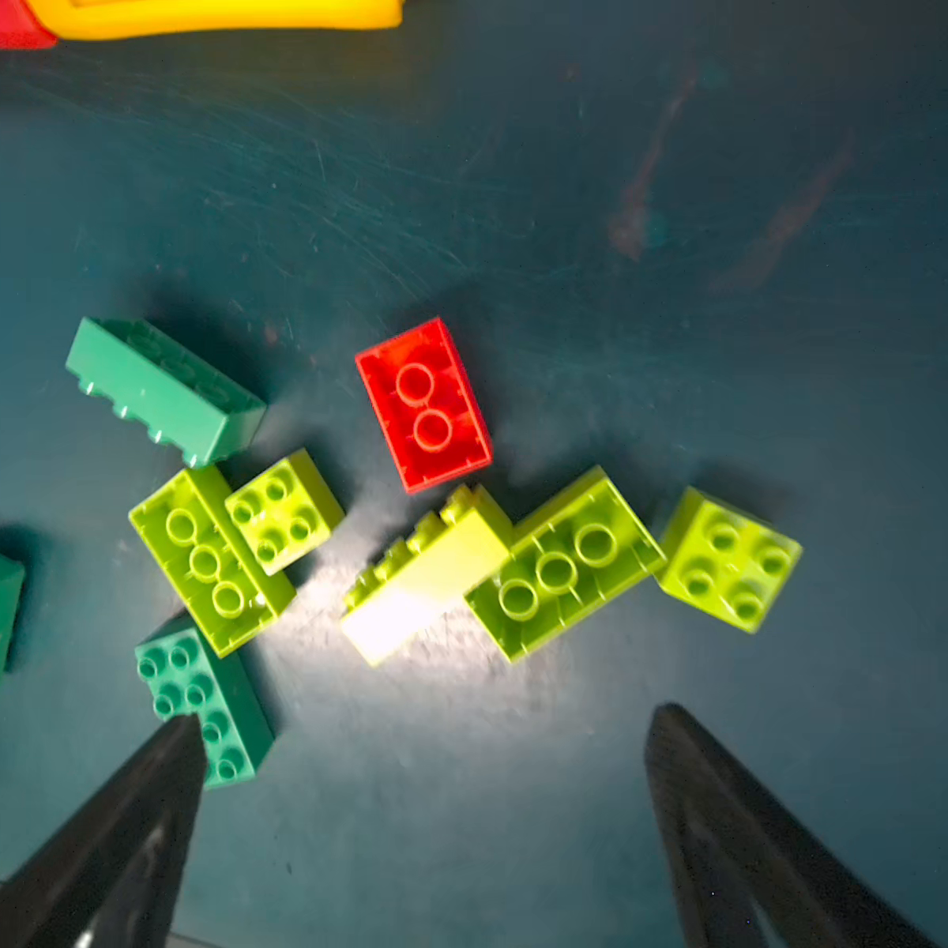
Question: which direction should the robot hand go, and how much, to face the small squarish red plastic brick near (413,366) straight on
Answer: Left: 0.2 cm, up: 3.4 cm.

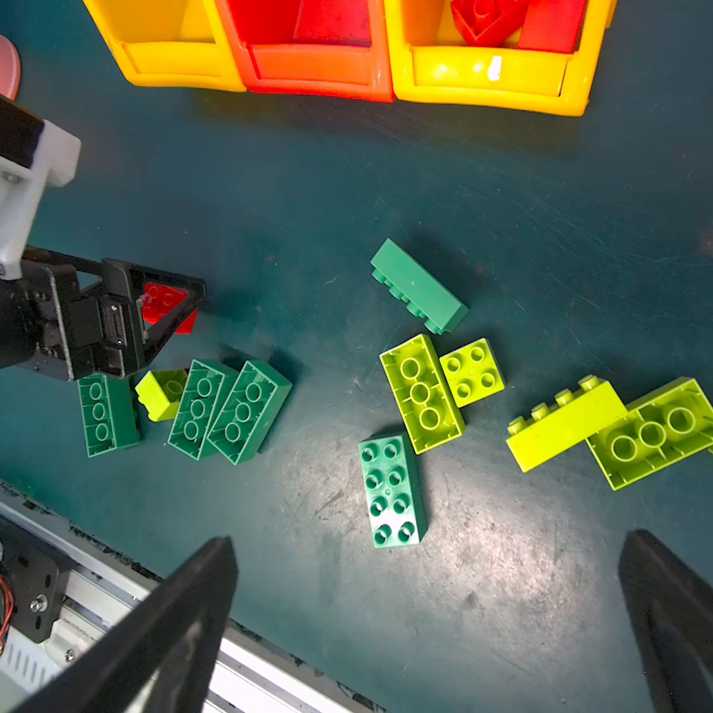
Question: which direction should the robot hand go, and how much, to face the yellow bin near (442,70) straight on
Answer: Right: 1.3 cm, up: 11.8 cm.

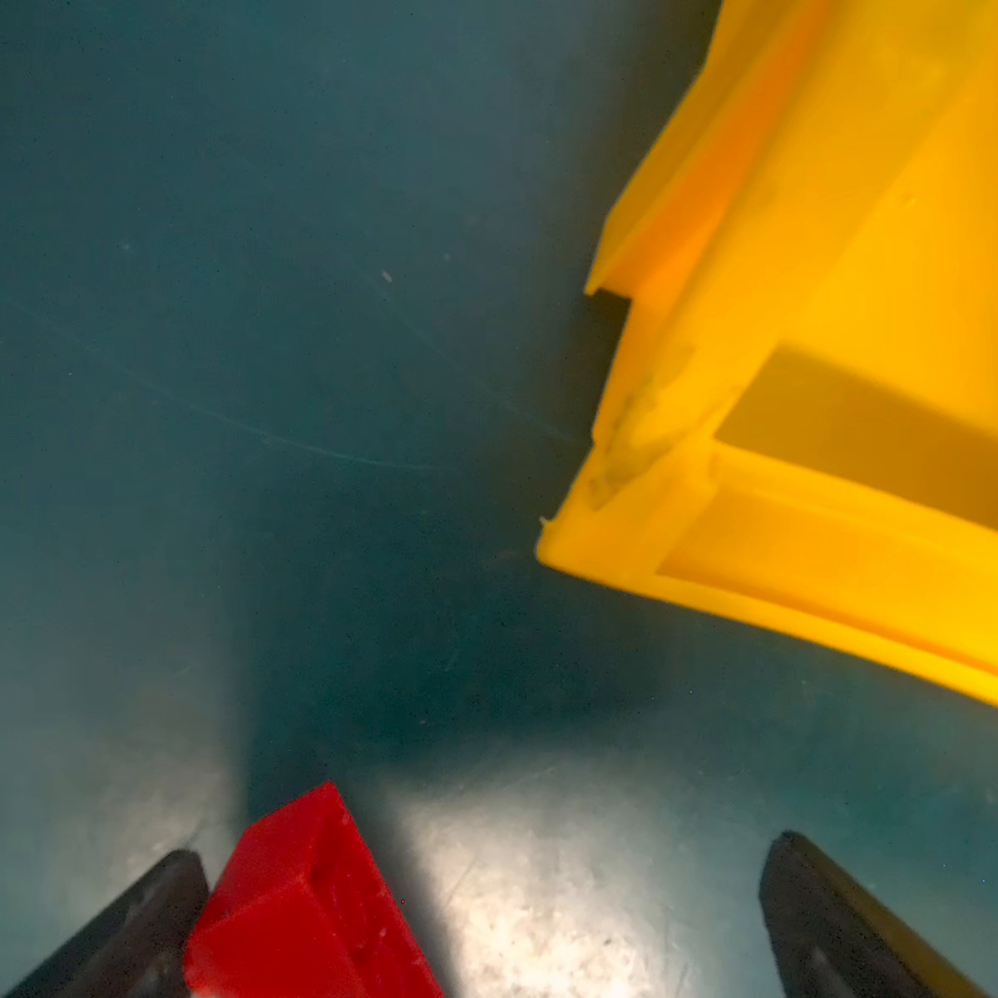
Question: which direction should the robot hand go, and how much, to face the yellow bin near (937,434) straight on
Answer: Right: 10.1 cm, up: 4.8 cm.

